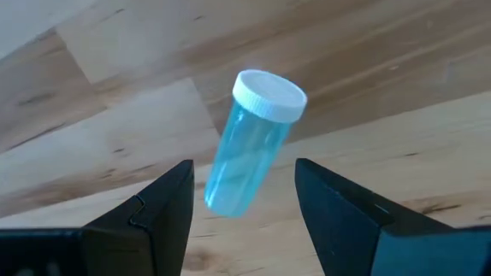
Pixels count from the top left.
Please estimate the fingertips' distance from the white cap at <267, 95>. 33 millimeters.
